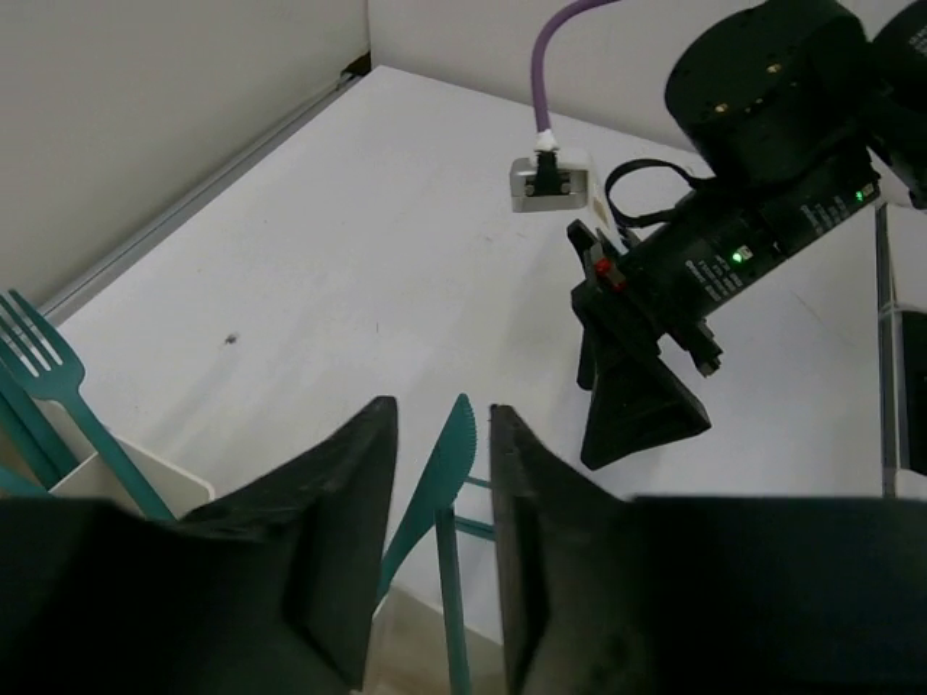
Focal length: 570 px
Q: Which side border of the image, right or left, has less space between it and the teal utensil seen at (10, 485)?
A: left
Q: Which side of the fork seen at (47, 368) do I put my fingers on to slide it closer to the gripper, left or right, in the camera view?
A: left
